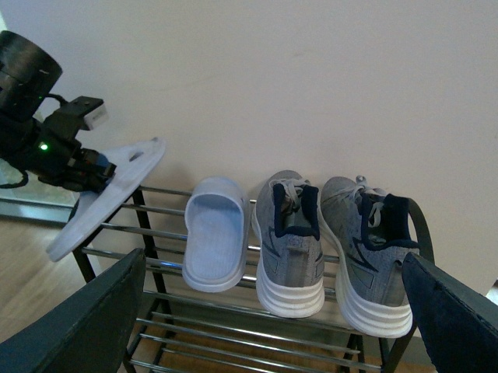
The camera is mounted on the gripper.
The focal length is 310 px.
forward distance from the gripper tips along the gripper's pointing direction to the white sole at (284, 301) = 15.7 centimeters
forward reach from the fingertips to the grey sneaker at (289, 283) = 16.6 centimeters
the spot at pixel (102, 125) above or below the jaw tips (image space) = Above
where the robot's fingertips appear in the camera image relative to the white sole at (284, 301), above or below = Above
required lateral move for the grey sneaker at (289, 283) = Right
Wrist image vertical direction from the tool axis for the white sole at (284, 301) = Down
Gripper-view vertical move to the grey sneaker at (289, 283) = Down
